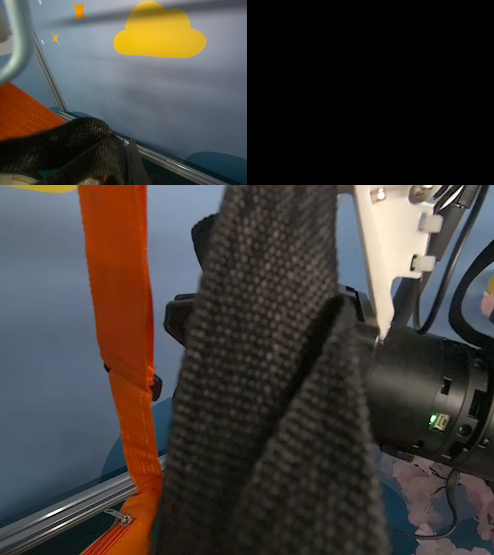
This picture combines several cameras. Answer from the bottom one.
Range to the surface at 51,349? Give it in inches. Looks like 16.9 inches.
Is it more than 2.3 inches from the camera to the surface at 486,479? (Y/N) Y
I want to know how far the surface at 490,455 is from the camera. Give it in inches. 5.2 inches, roughly.
How far apart are the surface at 486,479 and the surface at 455,430 in real space, point to point? Give it in inches. I get 1.2 inches.
Relative to the camera, is the surface at 20,331 nearer than the surface at 53,436? (Y/N) Y
What's the depth of the surface at 455,430 in this frame? Give it in inches. Around 5.2 inches.
